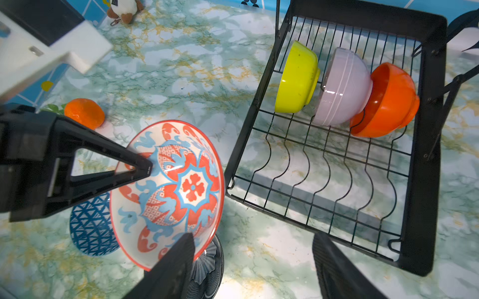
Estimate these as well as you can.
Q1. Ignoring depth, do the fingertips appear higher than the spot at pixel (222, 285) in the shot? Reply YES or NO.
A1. YES.

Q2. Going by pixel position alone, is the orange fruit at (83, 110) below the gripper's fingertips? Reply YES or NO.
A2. NO.

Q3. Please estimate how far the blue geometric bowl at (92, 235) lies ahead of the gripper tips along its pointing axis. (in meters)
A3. 0.12

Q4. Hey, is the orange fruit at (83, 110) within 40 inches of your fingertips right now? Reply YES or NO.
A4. YES.

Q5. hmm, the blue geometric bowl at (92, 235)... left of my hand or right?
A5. left

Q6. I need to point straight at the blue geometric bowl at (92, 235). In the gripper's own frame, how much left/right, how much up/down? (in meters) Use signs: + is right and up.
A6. (-0.26, -0.16)

